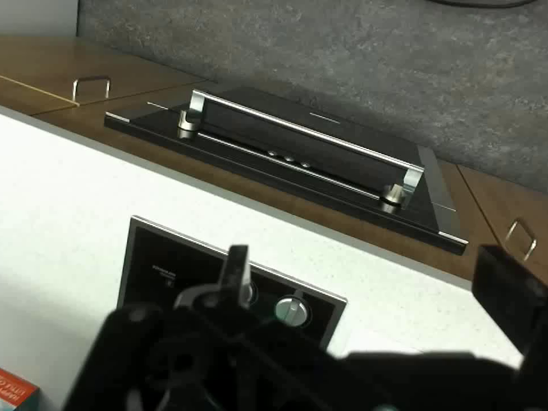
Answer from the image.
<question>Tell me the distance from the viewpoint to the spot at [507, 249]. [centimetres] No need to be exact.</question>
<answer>67</answer>
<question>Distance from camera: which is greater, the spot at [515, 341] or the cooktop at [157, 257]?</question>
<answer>cooktop at [157, 257]</answer>
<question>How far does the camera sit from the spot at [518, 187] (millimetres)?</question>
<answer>1128</answer>
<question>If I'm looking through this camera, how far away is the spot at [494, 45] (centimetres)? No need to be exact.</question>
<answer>114</answer>
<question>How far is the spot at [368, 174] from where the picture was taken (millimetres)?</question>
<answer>755</answer>
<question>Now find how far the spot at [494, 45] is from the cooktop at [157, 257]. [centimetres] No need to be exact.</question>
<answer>108</answer>
